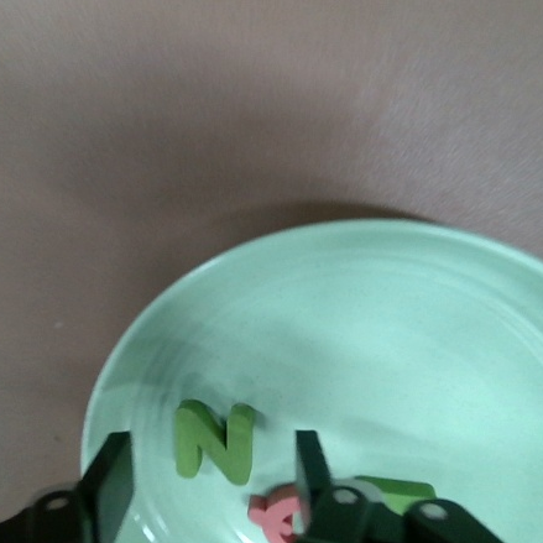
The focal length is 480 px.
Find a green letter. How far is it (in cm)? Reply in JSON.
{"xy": [213, 442], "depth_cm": 18.1}
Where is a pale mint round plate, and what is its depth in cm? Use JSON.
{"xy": [439, 353], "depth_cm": 16.5}
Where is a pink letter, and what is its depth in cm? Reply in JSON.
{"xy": [278, 520], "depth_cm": 18.8}
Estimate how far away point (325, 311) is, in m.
0.167
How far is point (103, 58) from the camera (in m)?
0.163
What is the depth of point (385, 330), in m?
0.166
